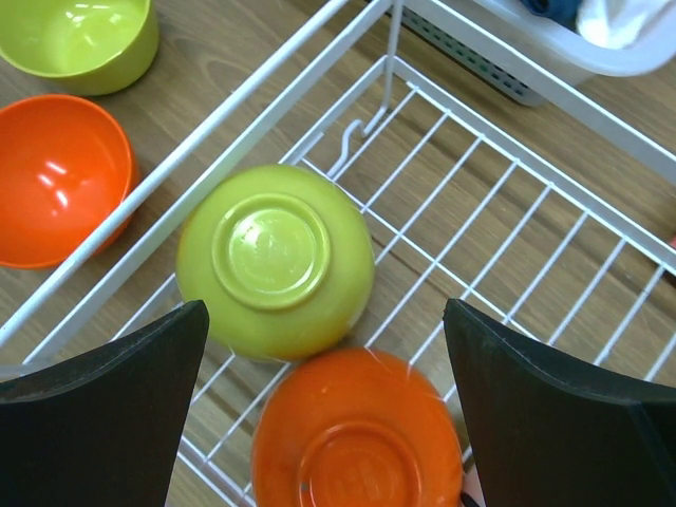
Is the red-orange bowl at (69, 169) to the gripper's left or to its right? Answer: Left.
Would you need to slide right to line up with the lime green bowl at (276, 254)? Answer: nope
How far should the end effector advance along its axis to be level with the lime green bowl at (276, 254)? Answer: The lime green bowl at (276, 254) is 3.8 centimeters ahead.
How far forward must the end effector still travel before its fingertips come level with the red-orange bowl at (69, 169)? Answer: I'd say 14.7 centimeters.
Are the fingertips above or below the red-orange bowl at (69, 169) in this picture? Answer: In the picture, the fingertips are below the red-orange bowl at (69, 169).
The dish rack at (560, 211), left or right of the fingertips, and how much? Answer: Close to 16.5 centimeters to the right.
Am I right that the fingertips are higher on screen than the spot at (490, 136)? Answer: Nope.
